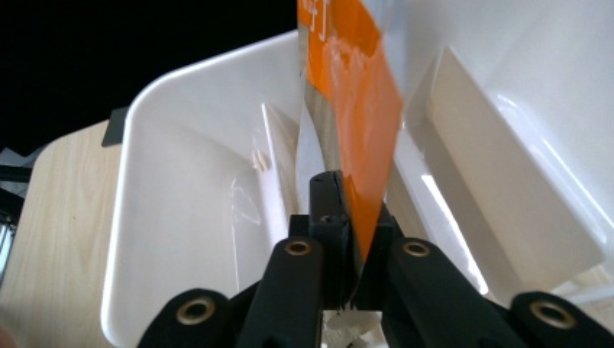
(1) Need depth of the spot at pixel (52, 213) from the camera. (in centimetres) Answer in a sentence.
Solution: The spot at pixel (52, 213) sits about 26.0 centimetres away.
(2) Need depth of the spot at pixel (138, 324) from the camera. (in centimetres) Answer in a sentence.
Solution: The spot at pixel (138, 324) sits about 11.4 centimetres away.
(3) Need depth of the spot at pixel (291, 94) from the camera. (in centimetres) Answer in a sentence.
Solution: The spot at pixel (291, 94) sits about 18.5 centimetres away.
(4) Need depth of the spot at pixel (109, 152) from the camera. (in centimetres) Answer in a sentence.
Solution: The spot at pixel (109, 152) sits about 28.2 centimetres away.
(5) Need depth of the spot at pixel (569, 190) from the camera. (in centimetres) Answer in a sentence.
Solution: The spot at pixel (569, 190) sits about 17.9 centimetres away.
